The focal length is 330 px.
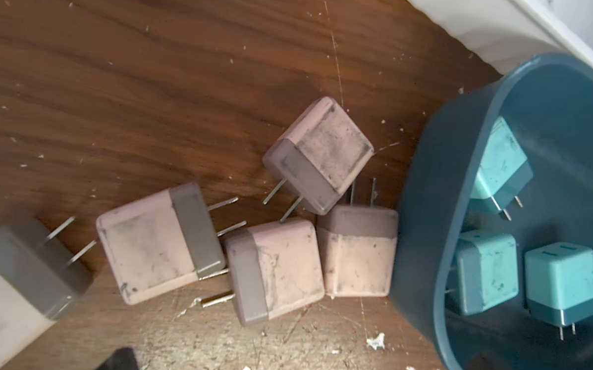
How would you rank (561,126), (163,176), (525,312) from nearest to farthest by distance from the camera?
(163,176)
(561,126)
(525,312)

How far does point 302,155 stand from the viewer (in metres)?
0.164

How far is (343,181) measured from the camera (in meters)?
0.172

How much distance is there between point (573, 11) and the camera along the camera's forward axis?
24.1 centimetres

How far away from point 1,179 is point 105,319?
7.6 cm

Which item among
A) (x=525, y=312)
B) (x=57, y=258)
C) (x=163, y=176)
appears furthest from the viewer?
(x=525, y=312)

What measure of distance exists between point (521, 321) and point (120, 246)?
10.73 inches

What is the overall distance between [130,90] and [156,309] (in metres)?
0.104

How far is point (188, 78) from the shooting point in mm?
169

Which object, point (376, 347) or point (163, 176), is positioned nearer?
point (163, 176)

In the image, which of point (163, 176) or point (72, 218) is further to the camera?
point (163, 176)

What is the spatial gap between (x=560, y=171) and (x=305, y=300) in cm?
22.1

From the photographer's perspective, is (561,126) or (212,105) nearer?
(212,105)

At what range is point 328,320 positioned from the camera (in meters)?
0.207

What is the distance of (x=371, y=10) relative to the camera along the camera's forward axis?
0.197m

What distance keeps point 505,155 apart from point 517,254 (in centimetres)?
9.0

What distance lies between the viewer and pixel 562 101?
0.186 meters

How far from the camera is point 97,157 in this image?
0.160 metres

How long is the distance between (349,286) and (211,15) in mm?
152

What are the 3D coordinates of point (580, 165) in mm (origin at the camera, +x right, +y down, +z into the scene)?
(214, -15, 249)

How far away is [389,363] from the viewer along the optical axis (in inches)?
8.82

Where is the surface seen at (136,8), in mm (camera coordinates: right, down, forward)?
(-78, -81, 158)

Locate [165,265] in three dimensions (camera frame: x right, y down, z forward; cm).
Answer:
(-5.7, 3.3, 15.0)
